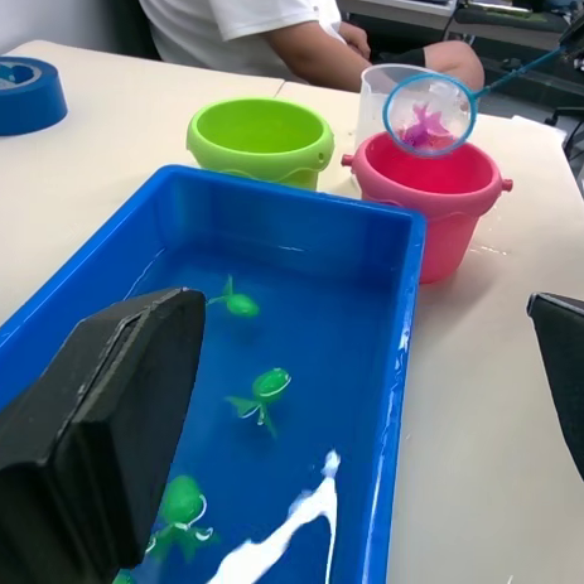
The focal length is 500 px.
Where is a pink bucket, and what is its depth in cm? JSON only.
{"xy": [450, 177], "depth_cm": 42.0}
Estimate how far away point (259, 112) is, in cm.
45.2
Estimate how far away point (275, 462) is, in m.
0.263
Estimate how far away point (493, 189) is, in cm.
36.2
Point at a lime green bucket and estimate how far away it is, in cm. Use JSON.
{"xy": [264, 139], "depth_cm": 46.0}
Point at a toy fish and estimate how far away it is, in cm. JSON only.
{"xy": [269, 387], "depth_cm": 28.7}
